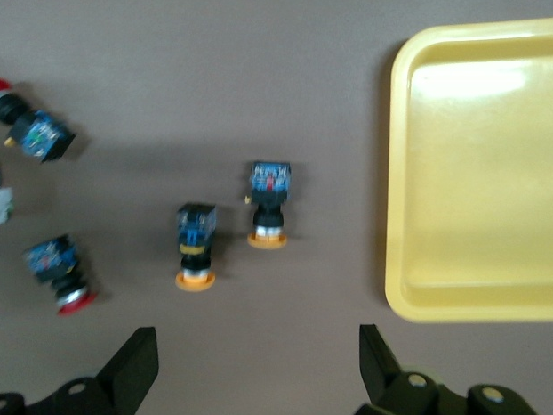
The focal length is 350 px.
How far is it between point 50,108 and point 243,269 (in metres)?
0.249

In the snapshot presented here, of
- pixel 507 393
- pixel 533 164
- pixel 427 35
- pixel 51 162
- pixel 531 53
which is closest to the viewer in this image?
pixel 507 393

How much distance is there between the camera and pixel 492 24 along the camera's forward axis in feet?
0.871

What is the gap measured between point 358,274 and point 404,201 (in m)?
0.088

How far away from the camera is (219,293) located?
376 mm

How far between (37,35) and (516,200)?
477 mm

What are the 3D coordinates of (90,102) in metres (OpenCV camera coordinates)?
(-0.180, -0.101, 0.332)

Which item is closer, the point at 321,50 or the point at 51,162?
the point at 321,50

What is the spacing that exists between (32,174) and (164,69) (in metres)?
0.181

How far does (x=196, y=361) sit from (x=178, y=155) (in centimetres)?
23.8

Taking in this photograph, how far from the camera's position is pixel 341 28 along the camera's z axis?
296 millimetres

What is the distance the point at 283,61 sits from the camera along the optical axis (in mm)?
308

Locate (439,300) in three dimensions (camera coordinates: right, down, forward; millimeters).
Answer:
(162, 92, 338)

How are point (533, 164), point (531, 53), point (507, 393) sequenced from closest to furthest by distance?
point (507, 393)
point (531, 53)
point (533, 164)

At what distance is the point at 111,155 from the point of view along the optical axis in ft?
1.132

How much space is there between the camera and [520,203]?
1.064 feet

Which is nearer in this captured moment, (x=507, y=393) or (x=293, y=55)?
(x=507, y=393)

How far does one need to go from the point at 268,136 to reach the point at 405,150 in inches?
4.93

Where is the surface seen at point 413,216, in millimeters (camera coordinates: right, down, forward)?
(135, 9, 336)

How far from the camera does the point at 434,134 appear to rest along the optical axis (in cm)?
31.4

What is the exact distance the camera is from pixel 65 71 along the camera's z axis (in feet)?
1.070

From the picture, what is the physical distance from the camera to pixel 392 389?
0.101m
